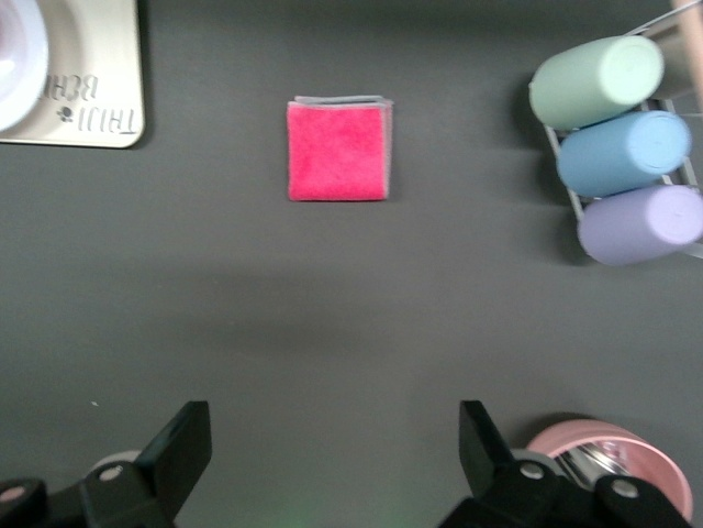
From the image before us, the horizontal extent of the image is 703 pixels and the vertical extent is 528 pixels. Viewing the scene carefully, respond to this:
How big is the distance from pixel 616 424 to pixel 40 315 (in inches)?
32.45

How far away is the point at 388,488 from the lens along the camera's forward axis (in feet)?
2.036

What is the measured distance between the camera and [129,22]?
1.669ft

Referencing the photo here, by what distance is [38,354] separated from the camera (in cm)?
62.2

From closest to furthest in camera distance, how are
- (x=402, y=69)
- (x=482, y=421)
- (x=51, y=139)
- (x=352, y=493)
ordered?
(x=482, y=421) < (x=402, y=69) < (x=51, y=139) < (x=352, y=493)

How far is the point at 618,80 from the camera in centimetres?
33.7

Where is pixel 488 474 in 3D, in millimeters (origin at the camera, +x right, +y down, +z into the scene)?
(36, 57, 114)

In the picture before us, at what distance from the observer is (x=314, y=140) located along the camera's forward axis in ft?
1.657

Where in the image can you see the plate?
(14, 55)

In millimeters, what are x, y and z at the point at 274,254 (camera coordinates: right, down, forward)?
(-106, -15, 560)

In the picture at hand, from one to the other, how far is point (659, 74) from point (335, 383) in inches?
19.28

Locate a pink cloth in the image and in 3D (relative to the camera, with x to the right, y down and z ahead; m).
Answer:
(338, 152), at (-0.019, -0.135, 0.506)

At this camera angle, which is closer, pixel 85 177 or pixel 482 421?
pixel 482 421

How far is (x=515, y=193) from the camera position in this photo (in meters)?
0.518

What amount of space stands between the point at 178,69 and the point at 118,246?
0.808 feet

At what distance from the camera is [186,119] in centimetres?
53.0

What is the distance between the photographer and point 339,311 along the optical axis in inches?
22.46

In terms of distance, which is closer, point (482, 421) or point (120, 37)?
point (482, 421)

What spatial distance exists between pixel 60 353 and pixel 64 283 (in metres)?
0.109
